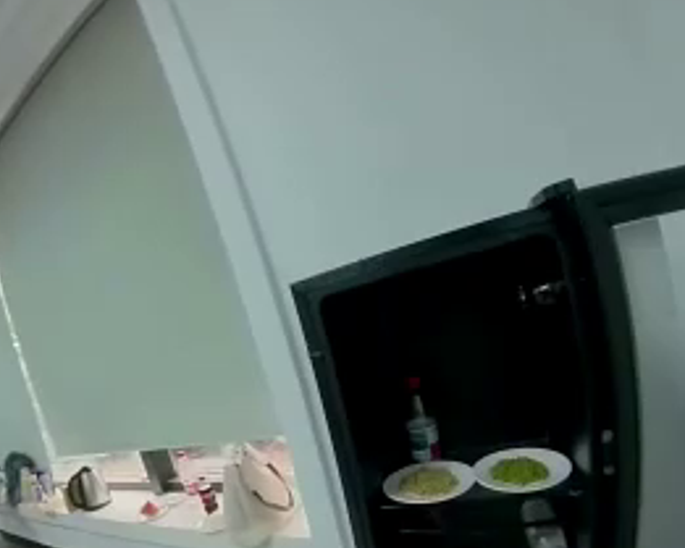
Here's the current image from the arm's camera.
Give the depth of the point at (405, 481) relative to the camera.
Approx. 64.0cm.
Which has the larger distance to the camera, the point at (444, 441) or the point at (342, 426)?
The point at (444, 441).
Please tell me the depth of the point at (258, 334) as seen from the camera.
Approx. 101.9cm.
Which of these two is further from the camera: the point at (82, 171), the point at (434, 473)?
The point at (82, 171).
